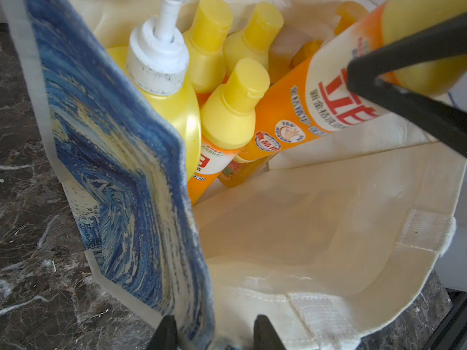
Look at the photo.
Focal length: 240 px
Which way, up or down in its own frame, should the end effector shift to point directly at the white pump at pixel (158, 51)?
The gripper should go up.
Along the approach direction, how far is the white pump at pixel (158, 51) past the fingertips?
Around 8.4 centimeters forward.
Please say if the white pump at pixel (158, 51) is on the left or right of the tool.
Left, I think.
